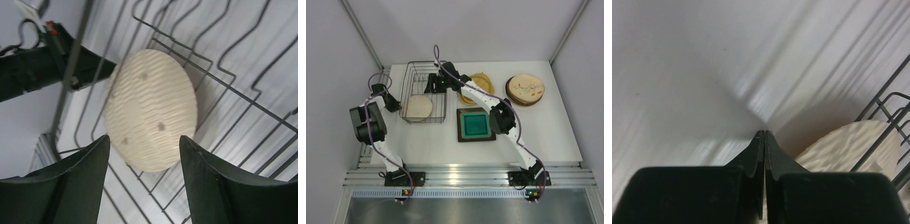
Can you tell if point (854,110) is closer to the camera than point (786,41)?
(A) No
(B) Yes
A

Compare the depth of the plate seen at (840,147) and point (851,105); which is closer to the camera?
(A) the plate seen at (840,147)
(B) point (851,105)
A

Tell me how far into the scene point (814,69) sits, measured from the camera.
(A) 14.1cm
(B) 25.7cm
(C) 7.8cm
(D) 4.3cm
A

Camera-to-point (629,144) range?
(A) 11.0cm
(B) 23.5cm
A

